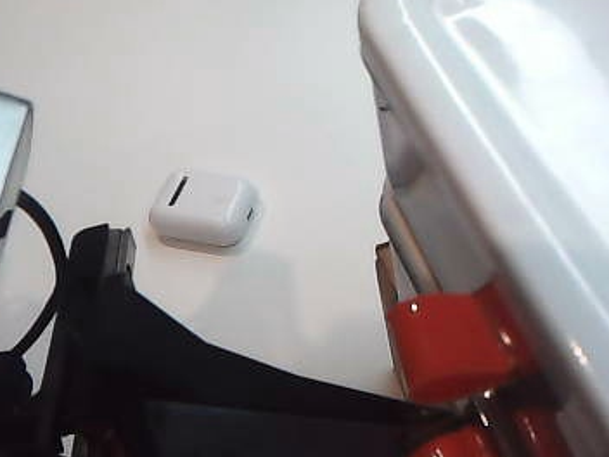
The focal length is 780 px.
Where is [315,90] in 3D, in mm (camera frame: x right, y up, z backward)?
(7, 89, -502)

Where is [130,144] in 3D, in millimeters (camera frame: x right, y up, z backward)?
(-112, 54, -499)

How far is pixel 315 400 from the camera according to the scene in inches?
6.60

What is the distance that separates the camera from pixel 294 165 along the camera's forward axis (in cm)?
46.5

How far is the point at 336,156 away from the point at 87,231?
10.26 inches

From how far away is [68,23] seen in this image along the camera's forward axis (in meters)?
0.595

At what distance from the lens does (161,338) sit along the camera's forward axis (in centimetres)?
17.5

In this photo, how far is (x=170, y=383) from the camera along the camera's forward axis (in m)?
0.168

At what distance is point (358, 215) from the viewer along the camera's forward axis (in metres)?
0.434

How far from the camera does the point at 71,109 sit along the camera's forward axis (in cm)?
53.0

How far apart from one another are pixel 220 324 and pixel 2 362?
0.751ft

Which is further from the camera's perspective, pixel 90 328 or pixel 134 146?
pixel 134 146

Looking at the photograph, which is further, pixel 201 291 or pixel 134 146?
pixel 134 146

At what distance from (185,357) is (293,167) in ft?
0.983

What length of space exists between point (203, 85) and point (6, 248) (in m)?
0.164

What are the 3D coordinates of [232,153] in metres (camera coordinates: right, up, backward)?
(-0.044, 0.046, -0.480)

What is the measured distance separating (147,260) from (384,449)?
286 millimetres

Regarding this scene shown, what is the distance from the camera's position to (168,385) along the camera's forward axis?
0.550 ft

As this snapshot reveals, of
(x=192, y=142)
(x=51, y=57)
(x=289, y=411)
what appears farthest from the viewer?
(x=51, y=57)

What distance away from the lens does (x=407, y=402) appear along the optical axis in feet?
0.558

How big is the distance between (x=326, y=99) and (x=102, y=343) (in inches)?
13.67

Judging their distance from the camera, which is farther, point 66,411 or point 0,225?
point 66,411

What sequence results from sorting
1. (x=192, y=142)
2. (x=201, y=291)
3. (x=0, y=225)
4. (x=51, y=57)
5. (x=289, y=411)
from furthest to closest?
(x=51, y=57)
(x=192, y=142)
(x=201, y=291)
(x=289, y=411)
(x=0, y=225)
